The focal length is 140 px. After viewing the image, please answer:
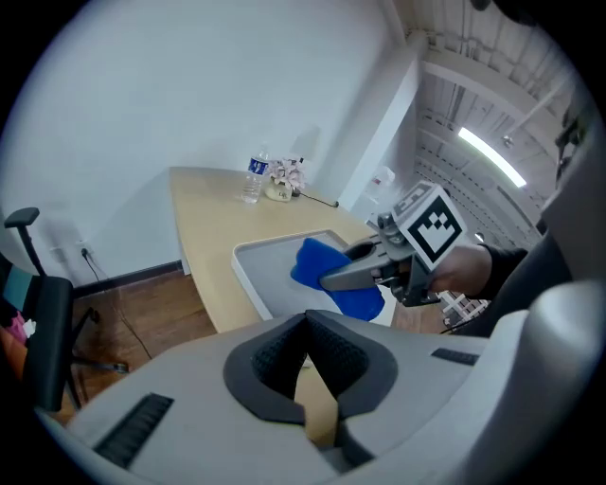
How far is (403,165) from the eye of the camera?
3.285 meters

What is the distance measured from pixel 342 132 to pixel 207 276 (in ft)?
4.883

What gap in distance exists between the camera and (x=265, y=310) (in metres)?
0.206

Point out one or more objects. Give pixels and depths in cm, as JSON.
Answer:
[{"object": "cloth", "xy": [326, 267], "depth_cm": 19.2}, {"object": "tray", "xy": [269, 269], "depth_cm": 29.1}]

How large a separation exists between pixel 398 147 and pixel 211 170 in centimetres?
339.4

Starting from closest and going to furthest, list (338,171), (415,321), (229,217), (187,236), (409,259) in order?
(409,259), (187,236), (229,217), (338,171), (415,321)

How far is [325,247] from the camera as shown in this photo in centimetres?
19.2

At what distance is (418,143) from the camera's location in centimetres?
292.1

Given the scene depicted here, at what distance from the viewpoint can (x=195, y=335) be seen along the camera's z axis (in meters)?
0.609

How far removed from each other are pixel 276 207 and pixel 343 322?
539 mm

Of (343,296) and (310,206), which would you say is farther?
(310,206)

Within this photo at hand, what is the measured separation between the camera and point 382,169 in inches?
66.47

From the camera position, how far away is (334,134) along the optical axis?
1078 mm

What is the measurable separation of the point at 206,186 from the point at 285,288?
0.509 m

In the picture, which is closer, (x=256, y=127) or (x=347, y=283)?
(x=347, y=283)

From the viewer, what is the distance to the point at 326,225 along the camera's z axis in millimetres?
638

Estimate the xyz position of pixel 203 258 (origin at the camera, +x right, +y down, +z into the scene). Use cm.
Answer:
(-20.7, 3.6, 25.2)

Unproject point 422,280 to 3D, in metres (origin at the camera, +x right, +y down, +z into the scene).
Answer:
(0.131, 0.045, 0.130)
